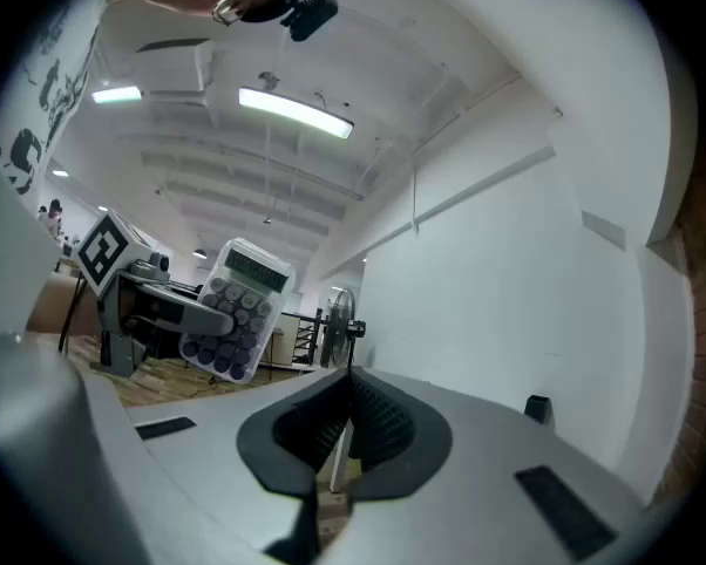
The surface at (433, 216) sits 5.0 feet from the camera.
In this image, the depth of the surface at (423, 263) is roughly 4.9 feet.
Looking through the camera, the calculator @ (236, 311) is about 0.6 feet away.
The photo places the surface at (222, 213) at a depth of 14.8 feet.
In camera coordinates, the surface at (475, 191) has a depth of 3.7 feet.
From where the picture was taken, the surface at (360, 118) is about 5.9 feet away.
